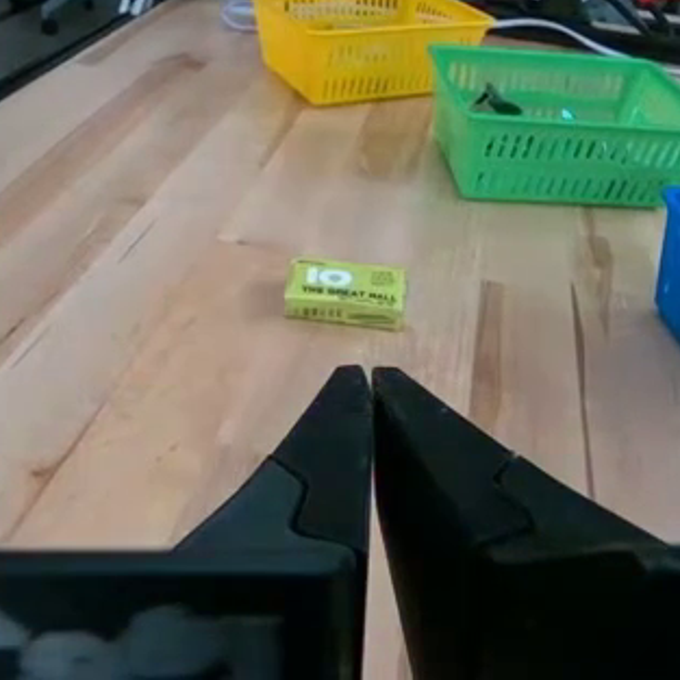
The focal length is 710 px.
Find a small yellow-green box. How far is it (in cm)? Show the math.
Position in the image: (342, 292)
Edges: (285, 287), (404, 299)
Apparent size = √((404 − 285)² + (299 − 287)²) = 120 px
Physical size ≈ 5.2 cm
Distance from the camera = focal length × physical size ÷ apparent size = 710 × 5.2 ÷ 120 = 30.8 cm
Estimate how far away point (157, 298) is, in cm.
31.4
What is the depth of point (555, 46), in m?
0.66
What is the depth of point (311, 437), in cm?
8.0
